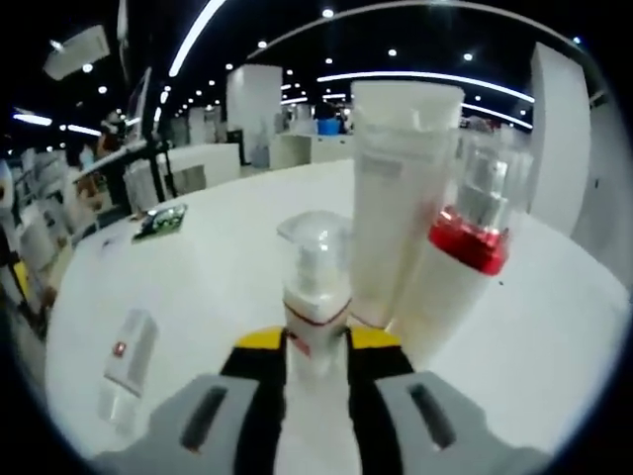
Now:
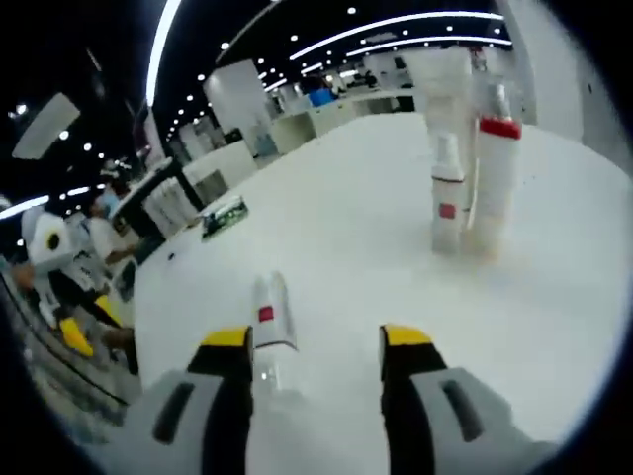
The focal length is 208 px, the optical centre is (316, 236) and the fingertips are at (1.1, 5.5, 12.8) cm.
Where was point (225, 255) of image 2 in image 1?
[145, 264]
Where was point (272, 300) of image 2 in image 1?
[130, 338]
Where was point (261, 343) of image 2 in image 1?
[110, 375]
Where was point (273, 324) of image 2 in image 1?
[122, 362]
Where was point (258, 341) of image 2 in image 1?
[109, 372]
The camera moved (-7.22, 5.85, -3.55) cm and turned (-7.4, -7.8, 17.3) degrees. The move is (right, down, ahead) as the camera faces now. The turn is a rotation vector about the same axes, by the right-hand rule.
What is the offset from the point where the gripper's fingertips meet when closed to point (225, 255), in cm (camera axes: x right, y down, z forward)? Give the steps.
Same point in image 1: (145, 264)
Lens distortion: too large to triangulate
Depth ~ 30.3 cm
Right of the camera ~ -14.4 cm
Down from the camera ~ 3.1 cm
From the fingertips = (right, down, depth) - fingertips = (-14.4, 3.1, 30.3) - (1.1, 5.5, 12.8) = (-15.5, -2.4, 17.5) cm
Would closing now pinch that exact spot? no
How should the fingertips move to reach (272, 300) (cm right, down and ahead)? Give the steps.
Same point in image 1: (130, 338)
Lens distortion: too large to triangulate
Depth ~ 16.9 cm
Right of the camera ~ -3.8 cm
Down from the camera ~ 5.5 cm
From the fingertips = (right, down, depth) - fingertips = (-3.8, 5.5, 16.9) - (1.1, 5.5, 12.8) = (-4.9, 0.0, 4.1) cm
Would closing now pinch that exact spot? no
